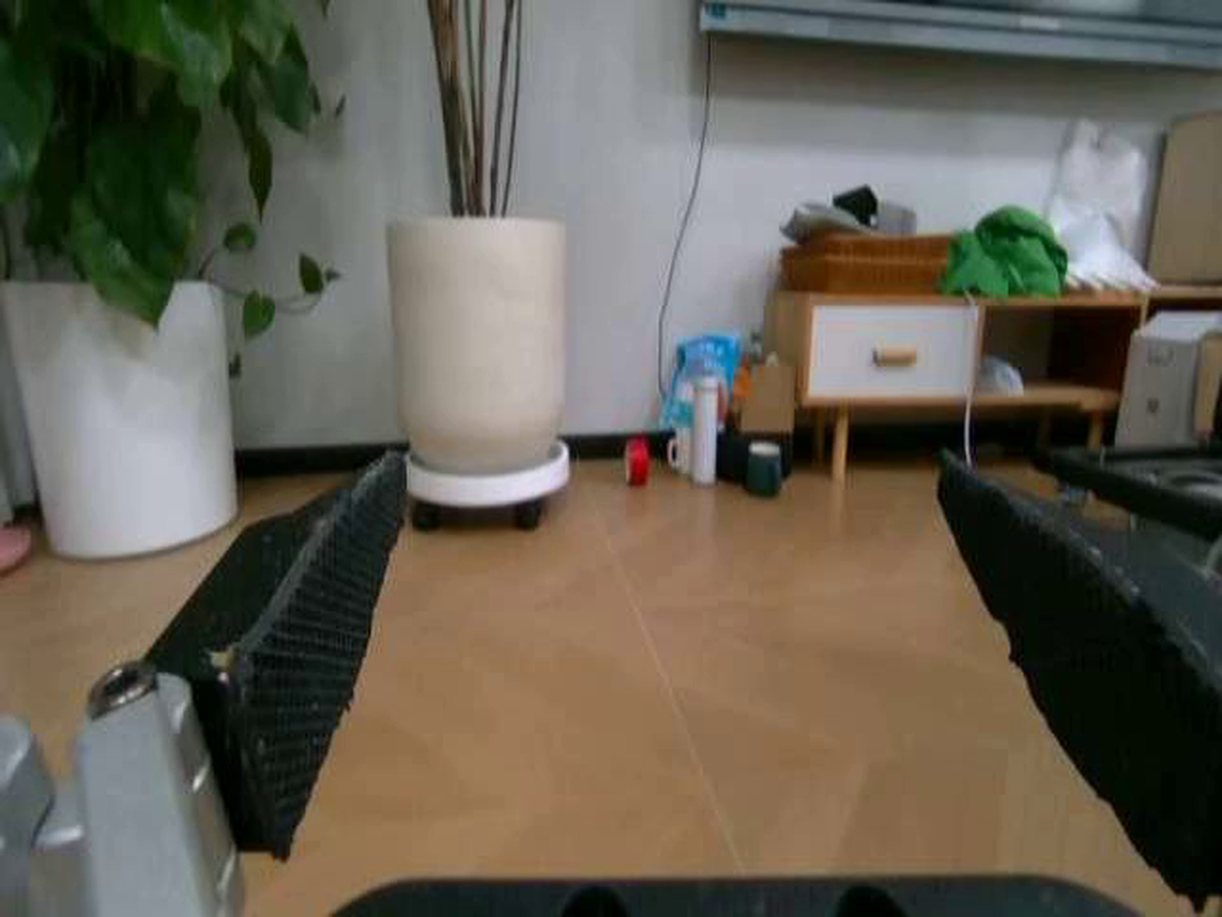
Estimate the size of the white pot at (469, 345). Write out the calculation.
Real span ≈ 35.6 cm
Edge pixels: (398, 345), (564, 345)
Apparent span = 564 - 398 = 166 px
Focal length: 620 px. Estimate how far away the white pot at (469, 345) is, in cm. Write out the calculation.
Depth = focal length * real span / apparent span = 620 * 35.6 / 166 = 133.0 cm
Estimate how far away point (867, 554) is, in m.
1.27
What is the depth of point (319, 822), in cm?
66.0
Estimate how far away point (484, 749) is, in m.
0.76
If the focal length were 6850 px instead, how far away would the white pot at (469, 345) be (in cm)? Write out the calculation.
Depth = focal length * real span / apparent span = 6850 * 35.6 / 166 = 1469.0 cm
